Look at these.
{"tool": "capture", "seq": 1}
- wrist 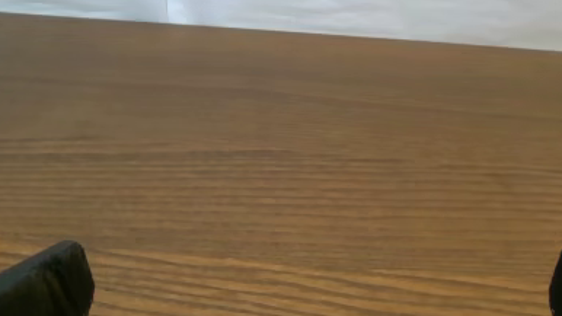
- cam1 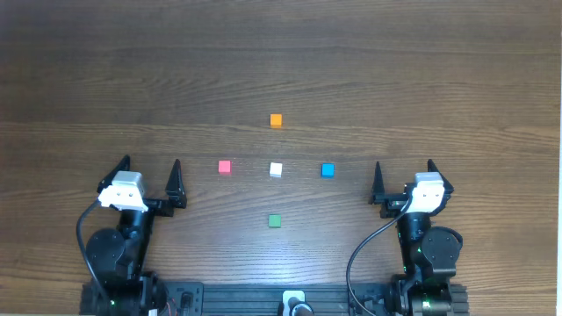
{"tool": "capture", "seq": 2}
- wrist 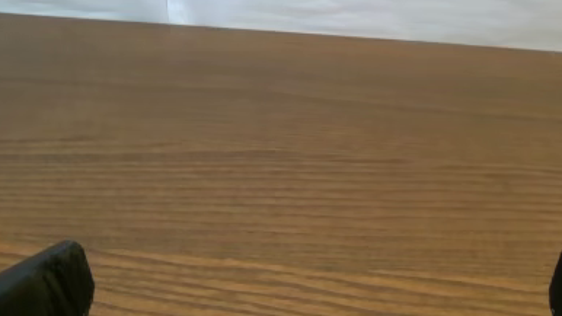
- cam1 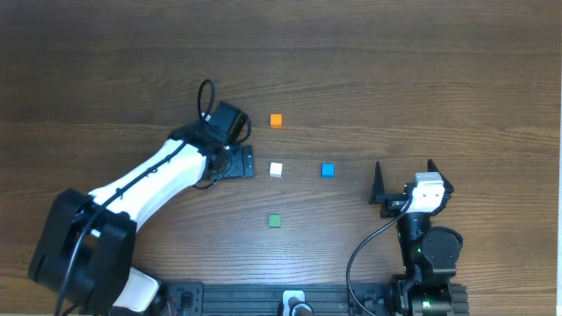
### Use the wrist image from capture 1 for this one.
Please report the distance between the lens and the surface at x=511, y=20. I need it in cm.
59 cm.

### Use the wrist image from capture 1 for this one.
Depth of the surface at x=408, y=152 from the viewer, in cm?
42 cm.

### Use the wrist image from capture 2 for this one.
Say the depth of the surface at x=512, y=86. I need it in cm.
52 cm.

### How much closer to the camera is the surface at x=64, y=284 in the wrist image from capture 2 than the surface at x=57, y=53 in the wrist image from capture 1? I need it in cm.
48 cm.

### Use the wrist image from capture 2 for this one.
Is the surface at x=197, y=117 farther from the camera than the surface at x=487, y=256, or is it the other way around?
The surface at x=197, y=117.

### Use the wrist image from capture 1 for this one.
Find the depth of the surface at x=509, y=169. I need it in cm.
40 cm.

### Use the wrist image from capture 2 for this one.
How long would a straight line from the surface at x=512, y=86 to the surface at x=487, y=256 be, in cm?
28 cm.

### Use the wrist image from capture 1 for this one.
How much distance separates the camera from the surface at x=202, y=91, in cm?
50 cm.

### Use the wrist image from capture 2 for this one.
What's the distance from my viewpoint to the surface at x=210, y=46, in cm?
59 cm.

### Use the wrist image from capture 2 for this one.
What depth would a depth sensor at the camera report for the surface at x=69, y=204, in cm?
37 cm.

